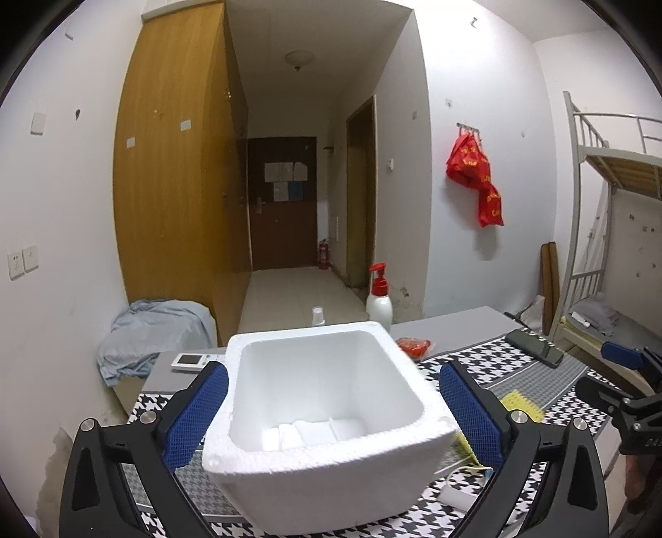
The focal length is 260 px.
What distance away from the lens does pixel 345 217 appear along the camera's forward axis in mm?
2967

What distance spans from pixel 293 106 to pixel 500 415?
4236mm

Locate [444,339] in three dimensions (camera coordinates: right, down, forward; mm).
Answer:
(261, 120, 548)

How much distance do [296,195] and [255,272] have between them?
52.17 inches

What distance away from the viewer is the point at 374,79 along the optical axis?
1.699 metres

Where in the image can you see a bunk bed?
(611, 166)

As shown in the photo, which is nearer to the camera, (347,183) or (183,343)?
(183,343)

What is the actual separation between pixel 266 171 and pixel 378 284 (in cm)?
363.2

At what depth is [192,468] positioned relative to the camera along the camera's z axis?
23.5 cm

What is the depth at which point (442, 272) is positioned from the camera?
1.510 metres

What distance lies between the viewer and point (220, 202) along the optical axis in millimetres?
1629

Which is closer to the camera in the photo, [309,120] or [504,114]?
[504,114]

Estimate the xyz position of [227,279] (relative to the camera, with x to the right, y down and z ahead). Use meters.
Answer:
(-0.805, -0.060, 1.828)

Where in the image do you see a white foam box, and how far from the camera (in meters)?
(331, 417), 0.316 meters

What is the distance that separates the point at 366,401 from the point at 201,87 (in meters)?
1.577

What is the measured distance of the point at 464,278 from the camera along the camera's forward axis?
156.7 cm

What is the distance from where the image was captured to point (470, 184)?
129.6 centimetres

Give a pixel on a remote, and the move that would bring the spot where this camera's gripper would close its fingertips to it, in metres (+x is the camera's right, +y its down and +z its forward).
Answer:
(190,360), offset (-0.290, 0.113, 0.315)

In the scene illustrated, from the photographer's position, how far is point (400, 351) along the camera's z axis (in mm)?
239

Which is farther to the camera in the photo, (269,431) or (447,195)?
(447,195)
